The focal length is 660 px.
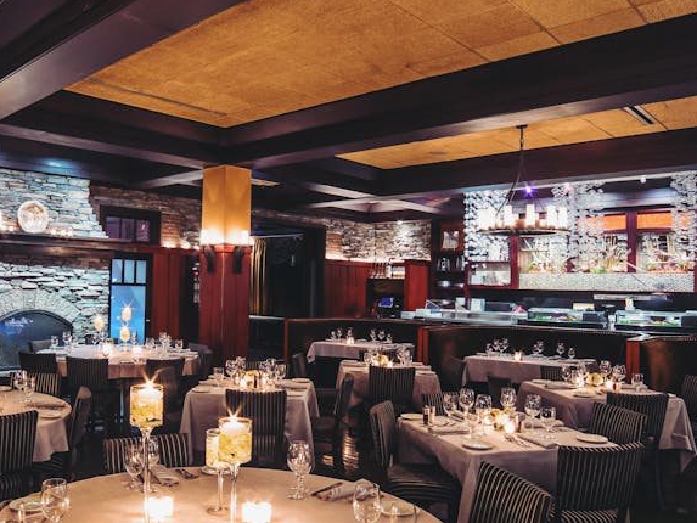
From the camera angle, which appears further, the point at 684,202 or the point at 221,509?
the point at 684,202

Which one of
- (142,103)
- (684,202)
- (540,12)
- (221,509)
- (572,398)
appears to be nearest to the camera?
(221,509)

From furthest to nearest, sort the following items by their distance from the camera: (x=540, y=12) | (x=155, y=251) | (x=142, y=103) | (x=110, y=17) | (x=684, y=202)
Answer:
(x=155, y=251)
(x=684, y=202)
(x=142, y=103)
(x=540, y=12)
(x=110, y=17)

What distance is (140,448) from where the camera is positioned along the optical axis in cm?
266

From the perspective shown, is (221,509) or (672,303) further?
(672,303)

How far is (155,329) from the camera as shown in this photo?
11.5 metres

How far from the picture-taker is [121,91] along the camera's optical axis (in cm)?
690

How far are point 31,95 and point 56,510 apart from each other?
15.2 feet

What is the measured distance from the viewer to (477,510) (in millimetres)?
2994

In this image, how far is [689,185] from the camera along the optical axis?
31.6 feet

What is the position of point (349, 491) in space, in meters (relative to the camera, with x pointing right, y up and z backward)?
(0.00, -0.97, -2.74)

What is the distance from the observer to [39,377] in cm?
546

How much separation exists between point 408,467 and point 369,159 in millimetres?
7206

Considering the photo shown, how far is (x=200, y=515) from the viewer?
241 cm

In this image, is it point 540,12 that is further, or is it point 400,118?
point 400,118

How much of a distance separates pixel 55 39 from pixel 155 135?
3.51 meters

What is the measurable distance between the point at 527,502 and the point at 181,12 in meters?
3.35

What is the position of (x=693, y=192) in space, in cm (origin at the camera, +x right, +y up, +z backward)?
(451, 87, -959)

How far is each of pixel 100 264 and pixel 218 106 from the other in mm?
4628

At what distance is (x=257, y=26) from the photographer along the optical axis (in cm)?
531

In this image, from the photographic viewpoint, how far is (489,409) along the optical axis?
4557 mm

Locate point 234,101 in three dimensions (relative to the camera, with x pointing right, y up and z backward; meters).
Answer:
(-1.32, 1.79, -7.44)

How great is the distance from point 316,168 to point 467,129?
382 centimetres
